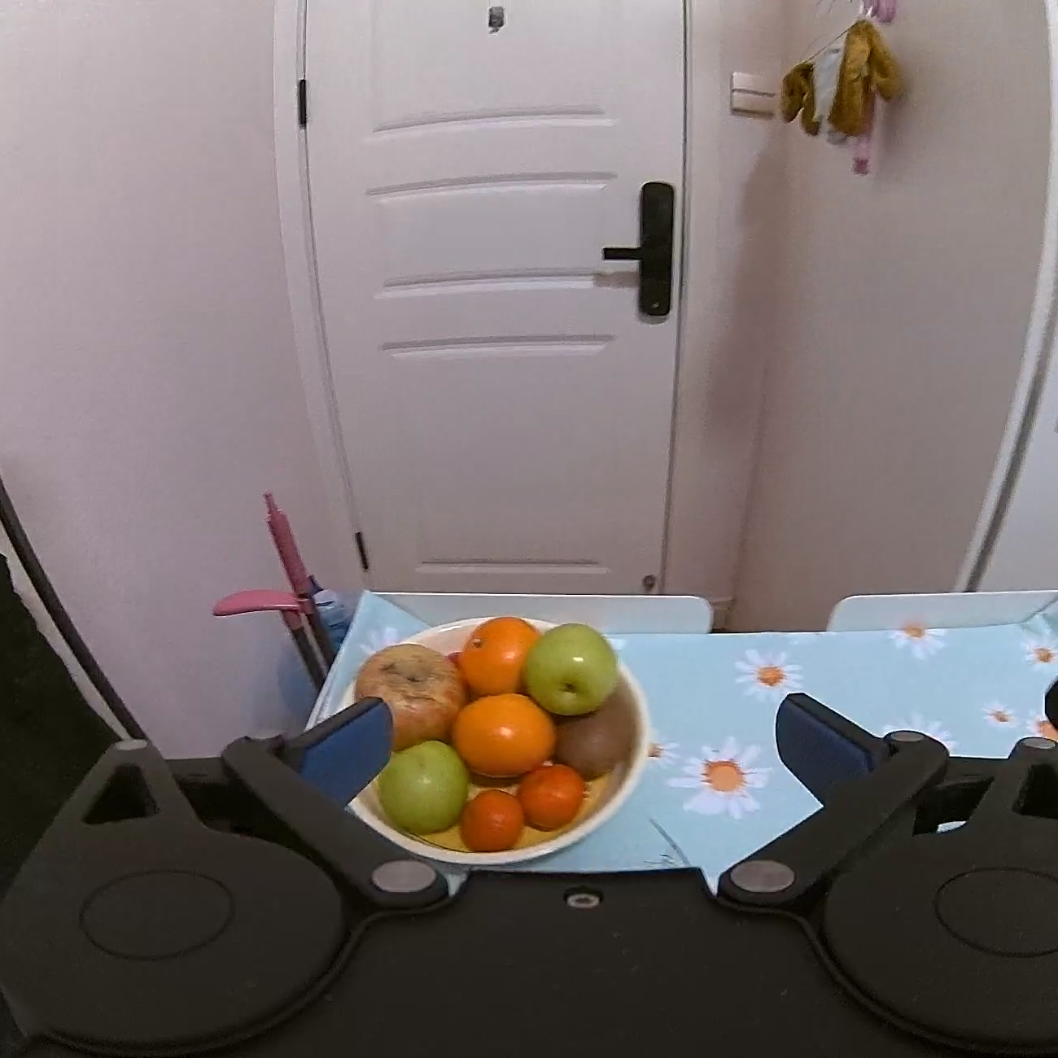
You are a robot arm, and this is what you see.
the depth at the fruit (inches)? Format: JSON
Answer: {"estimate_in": 13.3}
Judging by the image, how wide do you think the fruit is (inches)? Format: JSON
Answer: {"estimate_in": 2.2}
what is distance of the bowl to the camera
[inches] Format: JSON
Answer: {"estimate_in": 14.8}
